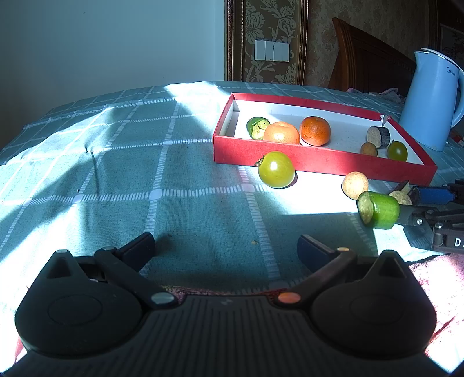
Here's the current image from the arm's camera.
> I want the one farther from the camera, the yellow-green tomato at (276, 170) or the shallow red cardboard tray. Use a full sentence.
Comparing how far the yellow-green tomato at (276, 170) and the shallow red cardboard tray are from the camera, the farther is the shallow red cardboard tray.
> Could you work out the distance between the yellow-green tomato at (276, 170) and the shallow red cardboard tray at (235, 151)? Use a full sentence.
Taking depth into account, the yellow-green tomato at (276, 170) and the shallow red cardboard tray at (235, 151) are 5.3 cm apart.
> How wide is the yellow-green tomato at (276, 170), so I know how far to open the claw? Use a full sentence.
The yellow-green tomato at (276, 170) is approximately 3.3 cm in width.
